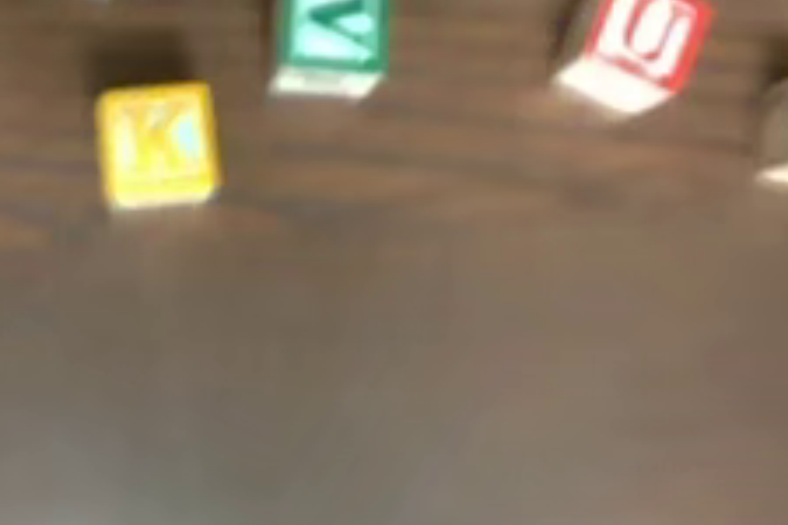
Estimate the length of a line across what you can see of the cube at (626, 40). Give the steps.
Real size ≈ 3.7 cm
Edge pixels: (577, 19), (693, 69)
Size in the image = √((693 − 577)² + (69 − 19)²) = 126 px
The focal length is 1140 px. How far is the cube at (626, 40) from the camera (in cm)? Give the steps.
Distance from the camera = focal length × real size ÷ size in the image = 1140 × 3.7 ÷ 126 = 33.5 cm
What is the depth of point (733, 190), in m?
0.369
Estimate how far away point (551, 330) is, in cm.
36.2
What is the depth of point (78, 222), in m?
0.347
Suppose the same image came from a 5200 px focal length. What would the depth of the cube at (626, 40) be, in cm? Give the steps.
Distance from the camera = focal length × real size ÷ size in the image = 5200 × 3.7 ÷ 126 = 152.7 cm
